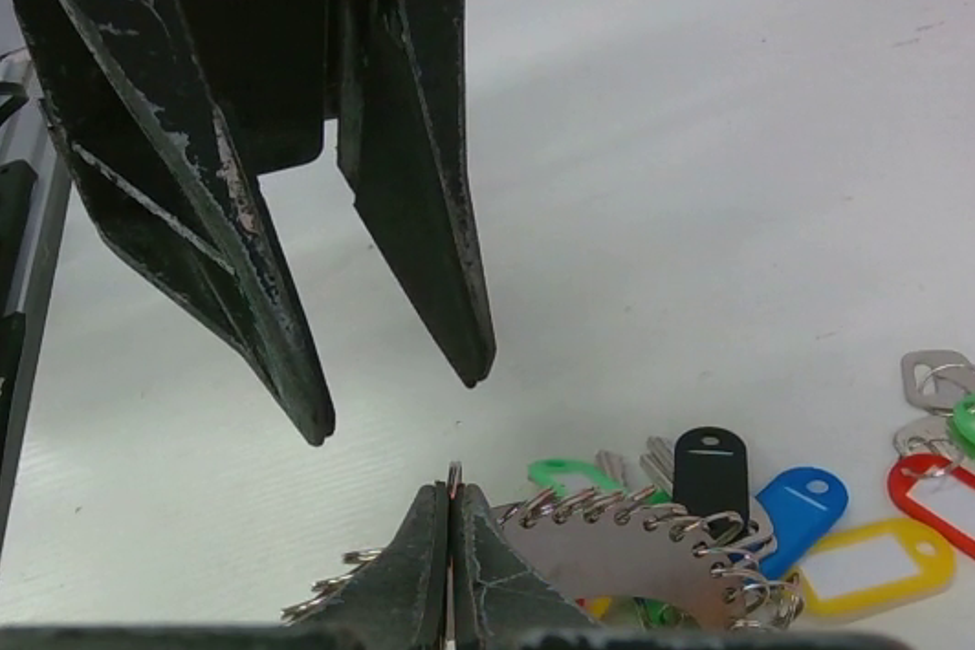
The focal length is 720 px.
Q: If a vertical line is drawn on the image halfway between the black tag at (708, 453) and the yellow tag at (867, 570), is the yellow tag at (867, 570) to its right or left?
A: right
Q: Is the pixel column number of the yellow tag at (867, 570) lower than that of the image's centre column?
A: no
